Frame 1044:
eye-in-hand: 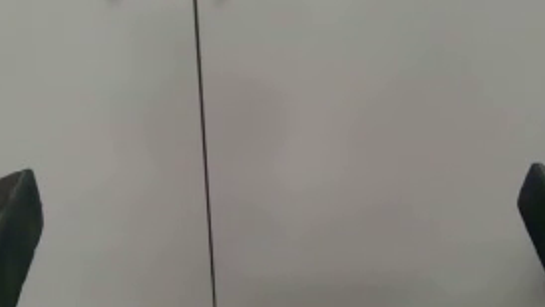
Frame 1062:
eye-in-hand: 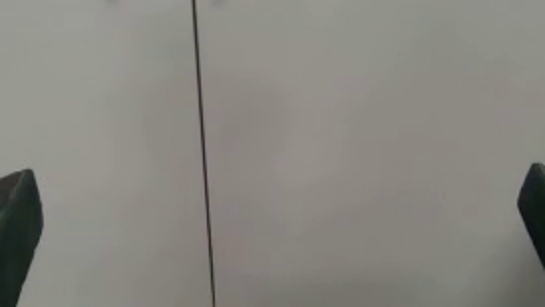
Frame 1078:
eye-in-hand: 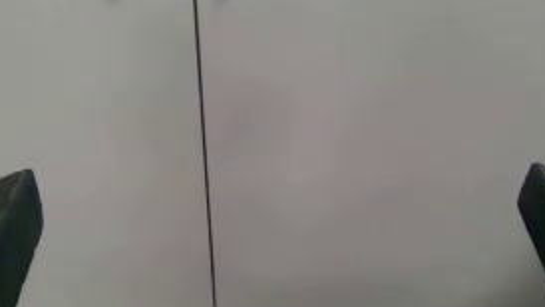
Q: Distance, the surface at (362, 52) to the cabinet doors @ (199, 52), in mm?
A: Approximately 130 mm.
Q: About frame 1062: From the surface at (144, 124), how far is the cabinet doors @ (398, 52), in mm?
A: About 221 mm.
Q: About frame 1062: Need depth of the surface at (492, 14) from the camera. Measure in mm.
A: 518 mm, roughly.
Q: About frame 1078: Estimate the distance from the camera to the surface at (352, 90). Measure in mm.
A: That's 553 mm.
